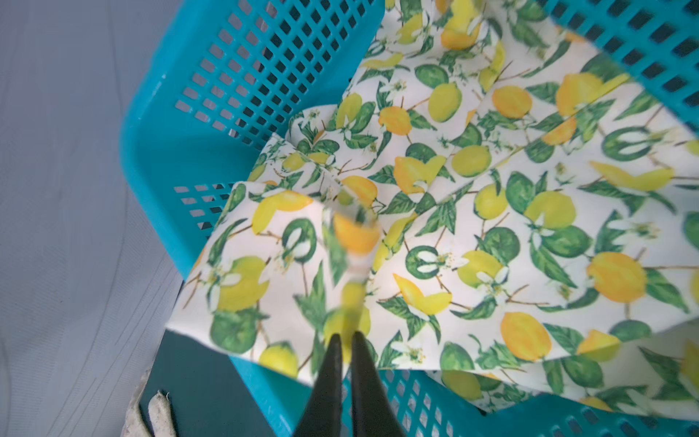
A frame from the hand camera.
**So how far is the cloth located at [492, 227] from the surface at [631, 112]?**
I get 8.4 centimeters.

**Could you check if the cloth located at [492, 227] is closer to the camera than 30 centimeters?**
Yep.

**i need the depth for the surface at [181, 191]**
Approximately 17.0 centimeters.

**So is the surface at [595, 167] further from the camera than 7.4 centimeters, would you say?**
Yep.

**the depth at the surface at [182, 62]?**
About 15.5 centimeters from the camera.

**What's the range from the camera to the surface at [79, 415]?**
Somewhere near 25.6 centimeters.

